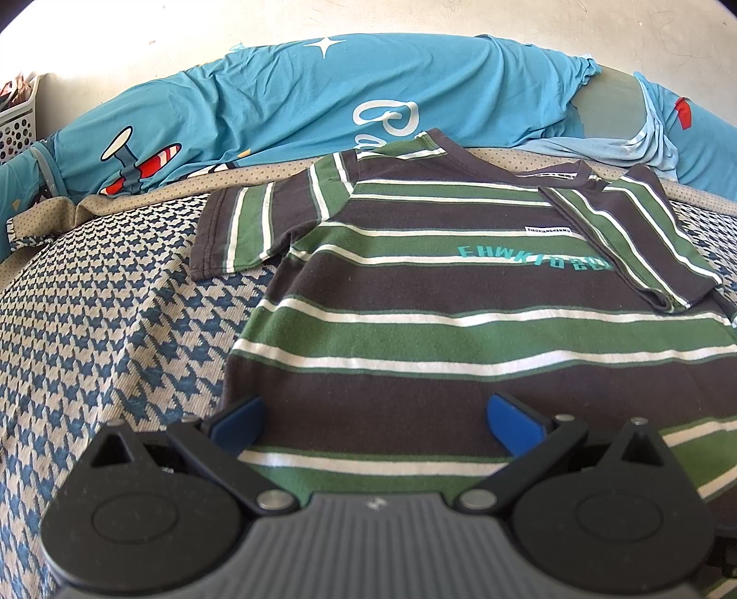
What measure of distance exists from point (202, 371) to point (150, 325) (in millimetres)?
58

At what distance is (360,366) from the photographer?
16.6 centimetres

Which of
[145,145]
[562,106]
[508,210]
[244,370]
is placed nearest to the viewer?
[244,370]

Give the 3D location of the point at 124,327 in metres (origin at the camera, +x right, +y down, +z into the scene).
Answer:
(-0.179, 0.007, 0.196)

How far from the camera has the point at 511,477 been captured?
66 mm

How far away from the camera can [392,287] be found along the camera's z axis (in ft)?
0.678

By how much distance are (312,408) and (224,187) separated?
324 millimetres

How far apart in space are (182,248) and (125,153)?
299mm

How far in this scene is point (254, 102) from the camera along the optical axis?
343 millimetres

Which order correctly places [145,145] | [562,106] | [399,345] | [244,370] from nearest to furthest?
[244,370] < [399,345] < [562,106] < [145,145]

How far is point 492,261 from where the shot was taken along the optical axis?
0.713ft

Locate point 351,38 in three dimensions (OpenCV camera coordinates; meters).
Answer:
(-0.031, -0.343, 0.318)

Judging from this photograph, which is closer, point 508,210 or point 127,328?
point 127,328

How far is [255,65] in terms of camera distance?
32.3cm

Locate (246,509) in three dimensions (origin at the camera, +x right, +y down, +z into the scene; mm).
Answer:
(-27, 39, 59)

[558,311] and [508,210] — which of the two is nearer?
[558,311]

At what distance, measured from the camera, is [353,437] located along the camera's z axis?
135 mm

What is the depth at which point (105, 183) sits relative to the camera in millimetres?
374

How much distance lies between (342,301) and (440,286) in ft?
0.193

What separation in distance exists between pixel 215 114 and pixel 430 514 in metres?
0.456

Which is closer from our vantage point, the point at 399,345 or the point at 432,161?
the point at 399,345

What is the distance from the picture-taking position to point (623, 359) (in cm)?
14.9
